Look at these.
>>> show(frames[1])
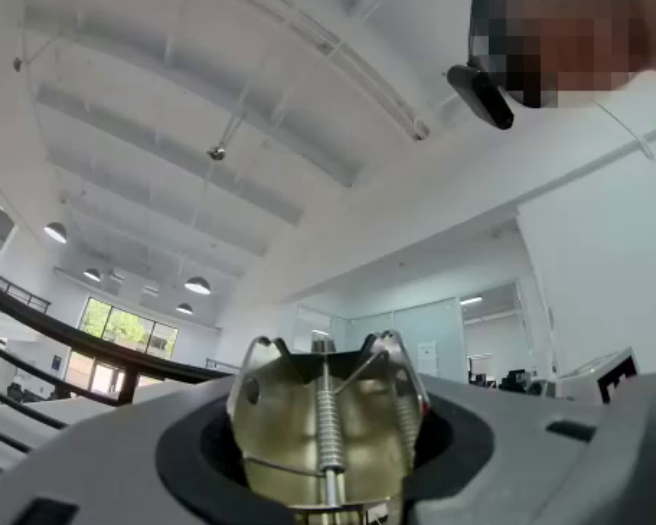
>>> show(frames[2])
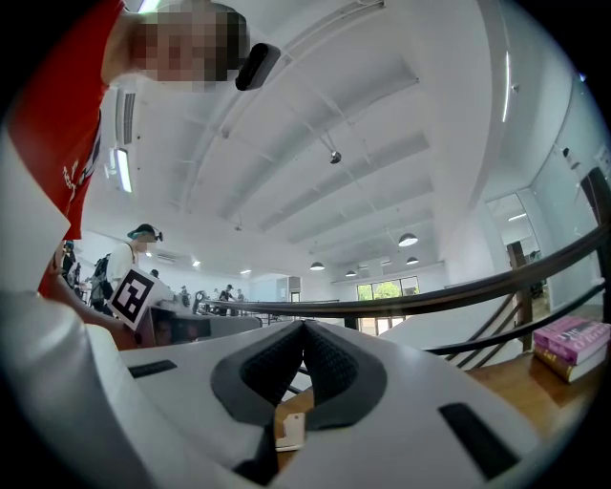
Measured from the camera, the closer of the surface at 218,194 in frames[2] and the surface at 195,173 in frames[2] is the surface at 195,173 in frames[2].
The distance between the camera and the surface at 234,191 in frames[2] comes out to 3.32 meters.
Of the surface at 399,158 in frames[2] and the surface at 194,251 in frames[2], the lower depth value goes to the surface at 399,158 in frames[2].
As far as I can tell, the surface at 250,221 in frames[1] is 4.32 meters from the camera.
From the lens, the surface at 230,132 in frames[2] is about 1.87 meters away.
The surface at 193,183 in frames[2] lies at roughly 2.64 meters from the camera.
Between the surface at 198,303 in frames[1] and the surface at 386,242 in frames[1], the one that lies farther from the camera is the surface at 198,303 in frames[1].
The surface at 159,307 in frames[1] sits 5.66 meters from the camera.
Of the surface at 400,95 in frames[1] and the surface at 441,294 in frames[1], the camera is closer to the surface at 400,95 in frames[1].
